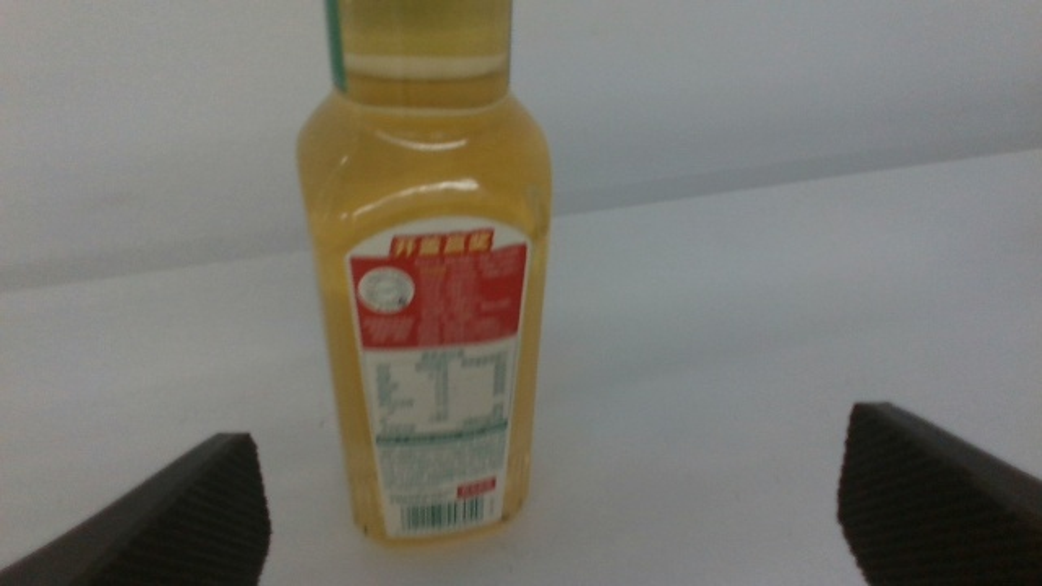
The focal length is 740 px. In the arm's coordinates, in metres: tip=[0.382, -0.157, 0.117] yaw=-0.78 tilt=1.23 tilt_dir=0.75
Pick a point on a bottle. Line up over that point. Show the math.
Bottle: pixel (425, 157)
Where the gripper would land: below the picture
Error right in the picture ~ -0.026 m
Error up in the picture ~ 0.074 m
Picture right, in the arm's axes = (cos(yaw), sin(yaw)) = (cos(-0.78), sin(-0.78)) = (0.711, -0.703)
Picture up, in the arm's axes = (-sin(yaw), cos(yaw)) = (0.703, 0.711)
Move = error right * picture right + error up * picture up = -0.026 * (0.711, -0.703) + 0.074 * (0.703, 0.711) = (0.034, 0.071) m
Target = tip + move = (0.382, -0.157) + (0.034, 0.071) = (0.416, -0.086) m
Length of the move = sqrt(0.034**2 + 0.071**2) = 0.079 m
Lined up before moving (within 0.02 m)? 0.079 >= 0.02, so no
